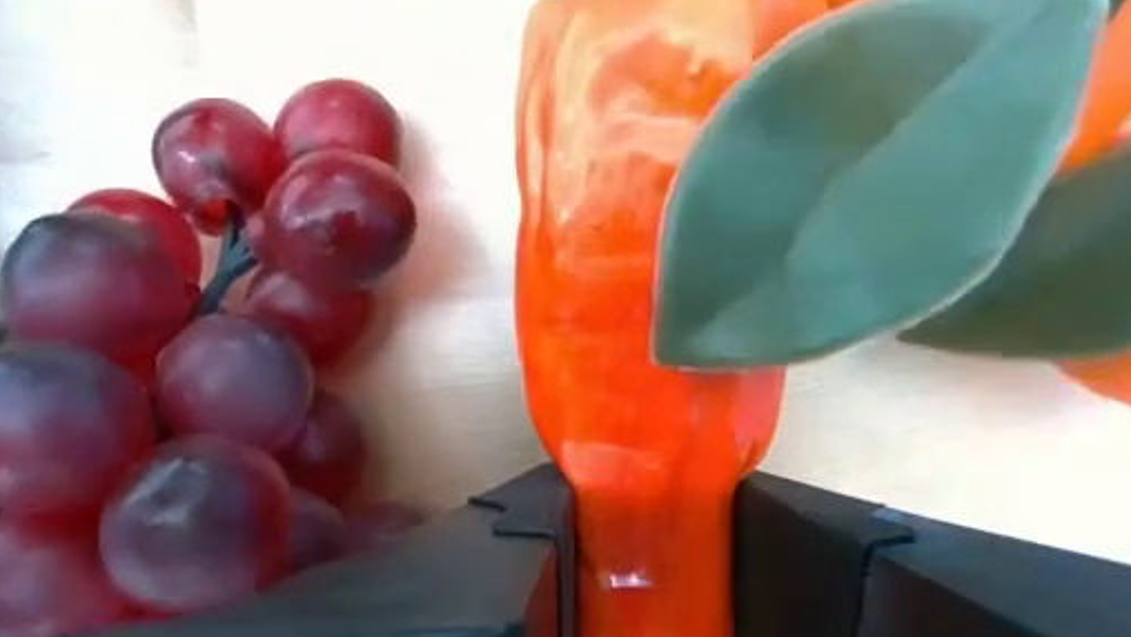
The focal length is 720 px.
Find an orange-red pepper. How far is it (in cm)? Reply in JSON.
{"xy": [642, 38], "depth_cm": 7.2}
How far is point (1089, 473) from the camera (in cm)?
11.4
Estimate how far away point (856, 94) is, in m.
0.06
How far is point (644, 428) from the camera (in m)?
0.08
